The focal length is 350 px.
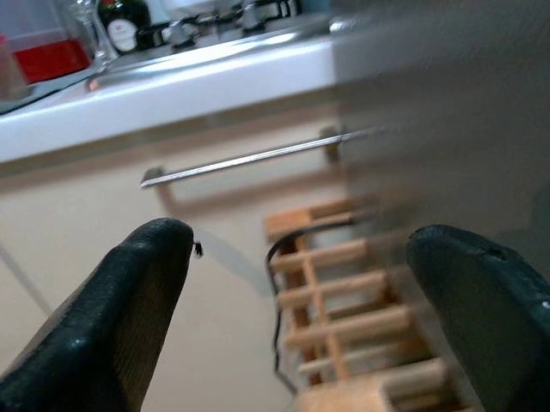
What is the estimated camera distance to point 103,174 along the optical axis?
0.357 m

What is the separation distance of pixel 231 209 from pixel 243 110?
0.367 feet

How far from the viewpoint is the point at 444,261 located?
0.281 ft

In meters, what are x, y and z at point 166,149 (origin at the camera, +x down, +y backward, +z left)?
(-0.053, -0.347, 0.107)

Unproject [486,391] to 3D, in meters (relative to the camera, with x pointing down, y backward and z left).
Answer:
(0.041, -0.074, -0.046)

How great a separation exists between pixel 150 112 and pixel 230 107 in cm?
7.4

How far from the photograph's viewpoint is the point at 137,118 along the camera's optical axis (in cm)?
32.3

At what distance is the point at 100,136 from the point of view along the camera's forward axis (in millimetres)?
328

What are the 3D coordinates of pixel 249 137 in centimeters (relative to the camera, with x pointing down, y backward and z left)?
(-6.4, -34.5, 2.3)

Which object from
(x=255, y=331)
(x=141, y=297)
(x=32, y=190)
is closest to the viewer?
(x=141, y=297)

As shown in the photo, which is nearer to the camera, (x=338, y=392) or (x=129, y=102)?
(x=338, y=392)

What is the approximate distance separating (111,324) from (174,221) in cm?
4.5

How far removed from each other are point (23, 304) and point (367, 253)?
43.0 cm

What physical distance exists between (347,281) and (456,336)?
0.217 metres

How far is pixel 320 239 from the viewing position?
37.1cm

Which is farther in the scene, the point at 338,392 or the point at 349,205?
the point at 349,205

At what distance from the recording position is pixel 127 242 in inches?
3.15

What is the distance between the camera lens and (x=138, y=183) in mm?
363

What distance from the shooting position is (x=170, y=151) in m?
0.348

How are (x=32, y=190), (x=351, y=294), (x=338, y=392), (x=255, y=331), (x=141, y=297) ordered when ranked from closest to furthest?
(x=141, y=297), (x=338, y=392), (x=351, y=294), (x=32, y=190), (x=255, y=331)

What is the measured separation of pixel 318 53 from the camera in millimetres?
309

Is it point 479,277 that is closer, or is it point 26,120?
point 479,277

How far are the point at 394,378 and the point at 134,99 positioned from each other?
12.04 inches
